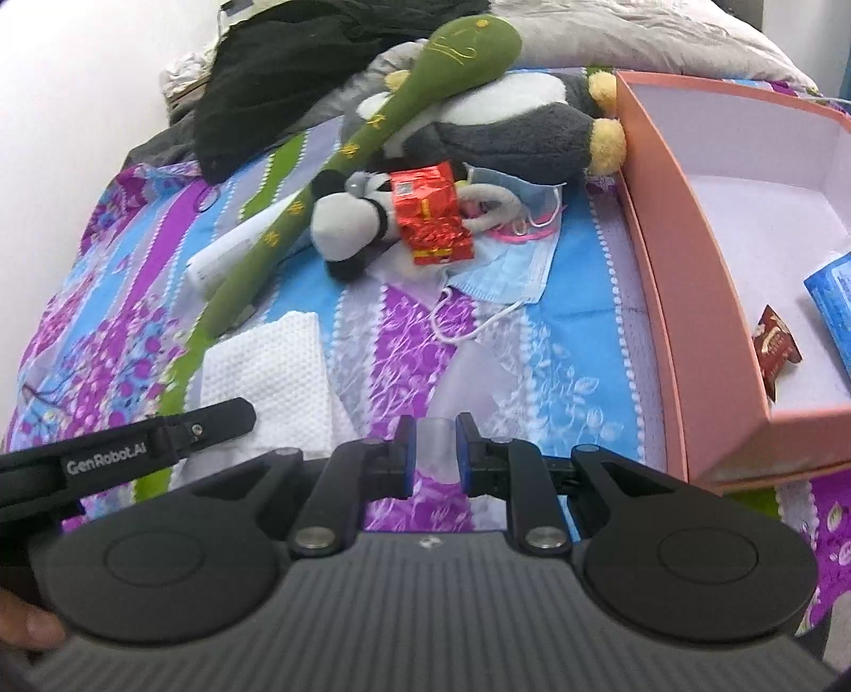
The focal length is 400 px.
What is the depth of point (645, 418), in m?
0.220
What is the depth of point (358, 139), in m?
0.339
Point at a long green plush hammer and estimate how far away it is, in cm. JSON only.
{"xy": [471, 51], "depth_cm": 31.0}
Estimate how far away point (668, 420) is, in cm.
20.6
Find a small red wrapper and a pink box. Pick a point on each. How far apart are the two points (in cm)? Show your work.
Small red wrapper: at (432, 229), depth ≈ 32.8 cm
Pink box: at (737, 179), depth ≈ 32.7 cm
Offset across the image ≈ 35.8 cm
Depth offset = 32.8 - 32.7 = 0.1 cm
Total distance = sqrt(offset across the image^2 + depth offset^2) = sqrt(35.8^2 + 0.1^2) = 35.8 cm
